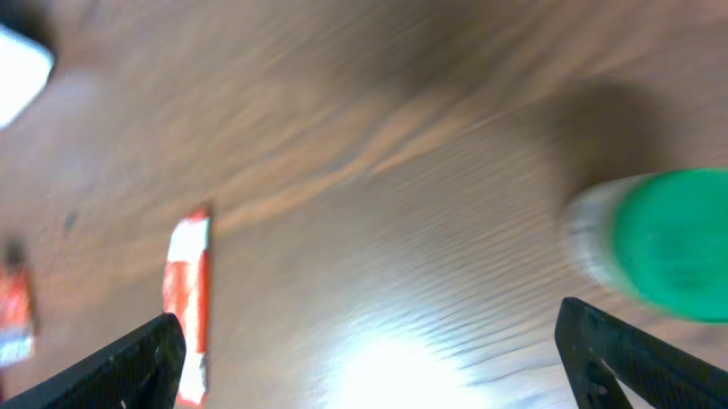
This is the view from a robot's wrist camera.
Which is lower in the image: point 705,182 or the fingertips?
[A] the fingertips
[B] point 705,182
A
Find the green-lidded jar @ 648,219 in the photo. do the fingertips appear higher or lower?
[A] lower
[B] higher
A
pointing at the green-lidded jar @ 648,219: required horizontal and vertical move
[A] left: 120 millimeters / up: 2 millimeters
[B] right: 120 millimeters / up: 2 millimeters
B
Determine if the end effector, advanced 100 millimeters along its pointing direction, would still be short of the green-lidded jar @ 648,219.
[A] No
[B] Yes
A
